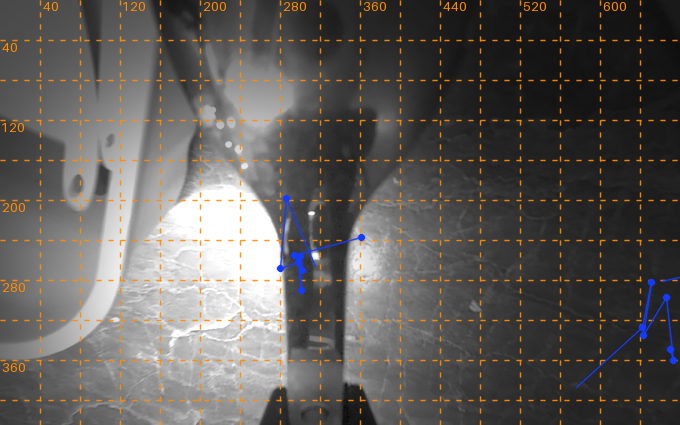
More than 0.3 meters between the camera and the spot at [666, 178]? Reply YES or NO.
NO
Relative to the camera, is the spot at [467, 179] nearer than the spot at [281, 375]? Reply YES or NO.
YES
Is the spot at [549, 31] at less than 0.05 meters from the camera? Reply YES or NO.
NO
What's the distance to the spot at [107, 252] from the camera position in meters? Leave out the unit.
0.093
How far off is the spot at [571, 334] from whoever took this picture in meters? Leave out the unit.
0.171
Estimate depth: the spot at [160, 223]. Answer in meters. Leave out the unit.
0.164
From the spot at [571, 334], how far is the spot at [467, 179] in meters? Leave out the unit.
0.081
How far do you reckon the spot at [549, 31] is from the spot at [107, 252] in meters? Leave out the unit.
0.147
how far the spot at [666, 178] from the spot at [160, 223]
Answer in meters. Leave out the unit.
0.198
